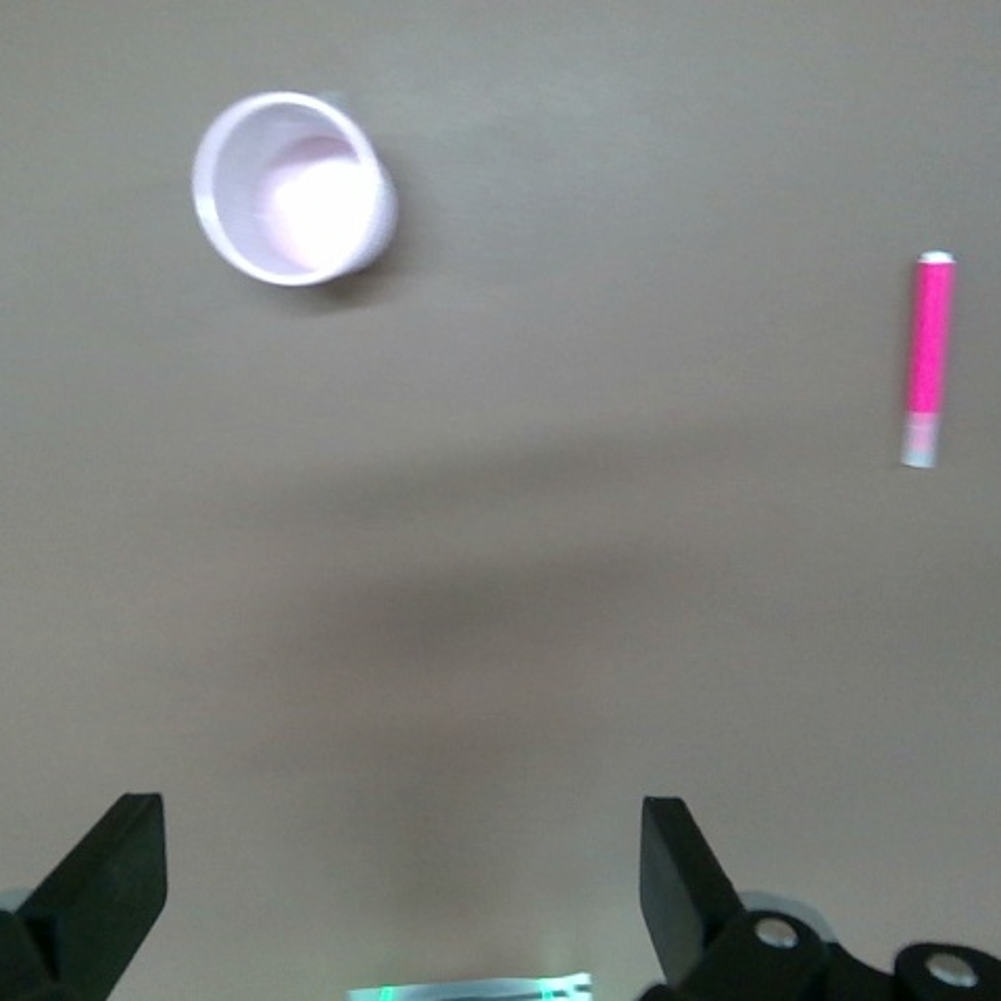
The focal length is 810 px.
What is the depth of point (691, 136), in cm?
47.0
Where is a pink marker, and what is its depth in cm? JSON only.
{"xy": [935, 265], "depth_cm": 47.8}
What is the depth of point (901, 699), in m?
0.566
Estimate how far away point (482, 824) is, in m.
0.603
